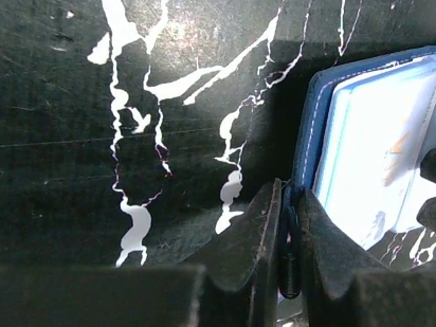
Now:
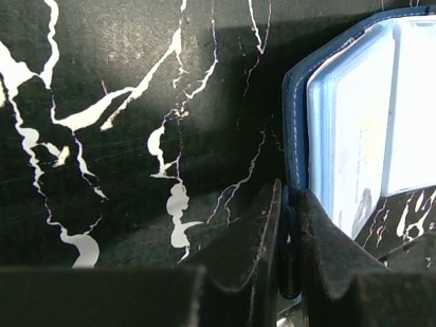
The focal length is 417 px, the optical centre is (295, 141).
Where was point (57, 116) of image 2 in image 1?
[149, 83]
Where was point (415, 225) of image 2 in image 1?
[426, 250]
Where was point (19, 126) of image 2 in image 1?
[113, 86]
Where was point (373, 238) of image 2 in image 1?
[388, 256]
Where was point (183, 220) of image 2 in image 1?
[231, 208]
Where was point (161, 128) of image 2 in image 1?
[236, 112]
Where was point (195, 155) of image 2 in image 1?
[258, 144]
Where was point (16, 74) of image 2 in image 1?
[124, 34]
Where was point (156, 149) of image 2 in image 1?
[226, 133]
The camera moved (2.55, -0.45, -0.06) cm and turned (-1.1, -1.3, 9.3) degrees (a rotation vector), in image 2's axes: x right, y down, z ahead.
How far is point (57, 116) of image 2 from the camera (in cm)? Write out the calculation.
Match in image 1: (149, 83)
Lens distortion: small
With the camera's turn undone = (149, 83) rotated by (1.1, 1.3, -9.3) degrees = (151, 99)
Parallax in x = 151 - 57 = 94 px
Pixels from centre = 151 - 295 = -144 px
Depth = (focal length * move right - pixels from centre * move ahead) / parallax = (417 * 2.55 - (-144) * (-0.06)) / 94 = (1063.35 - 8.64) / 94 = 1054.71 / 94 = 11.2 cm
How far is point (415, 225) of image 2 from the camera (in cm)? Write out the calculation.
Match in image 1: (426, 250)
Lens distortion: small
With the camera's turn undone = (426, 250) rotated by (1.1, 1.3, -9.3) degrees = (451, 219)
Parallax in x = 451 - 415 = 36 px
Pixels from centre = 451 - 295 = 156 px
Depth = (focal length * move right - pixels from centre * move ahead) / parallax = (417 * 2.55 - 156 * (-0.06)) / 36 = (1063.35 - (-9.36)) / 36 = 1072.71 / 36 = 29.8 cm
